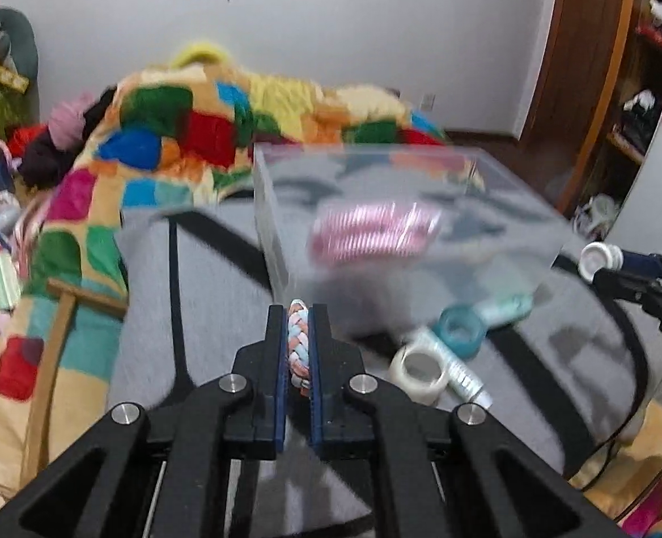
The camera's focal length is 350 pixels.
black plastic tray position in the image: no black plastic tray visible
